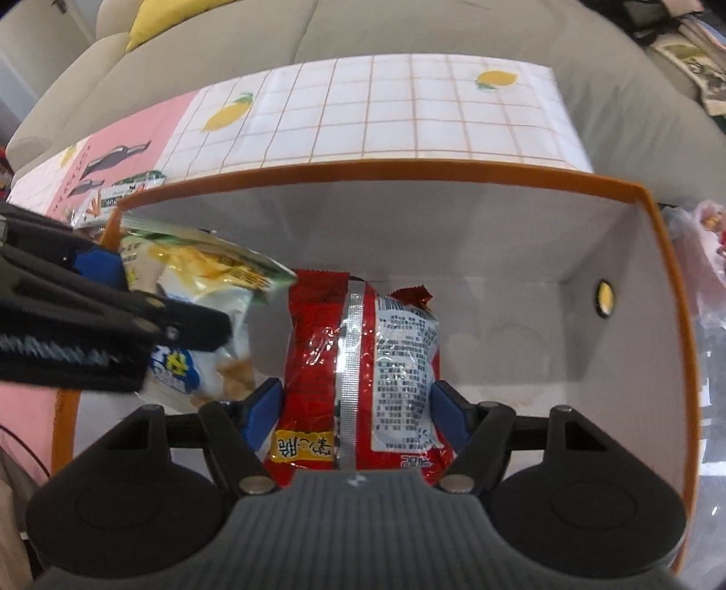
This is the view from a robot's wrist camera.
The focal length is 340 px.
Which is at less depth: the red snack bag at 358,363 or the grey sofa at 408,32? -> the red snack bag
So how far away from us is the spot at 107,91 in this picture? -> 52.8 cm
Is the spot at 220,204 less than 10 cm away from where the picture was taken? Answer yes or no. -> no
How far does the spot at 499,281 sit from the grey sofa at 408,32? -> 41.9 cm
